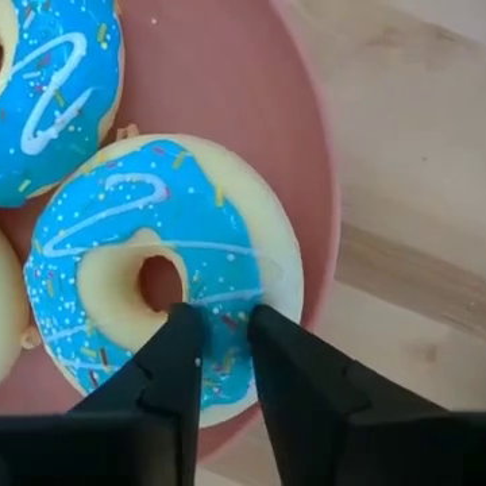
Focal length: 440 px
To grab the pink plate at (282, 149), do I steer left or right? right
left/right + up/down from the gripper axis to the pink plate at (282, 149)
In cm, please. right: 1.9, up: 3.7
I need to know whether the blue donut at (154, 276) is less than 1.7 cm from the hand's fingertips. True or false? false
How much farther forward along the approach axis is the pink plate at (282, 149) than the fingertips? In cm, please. 3.6
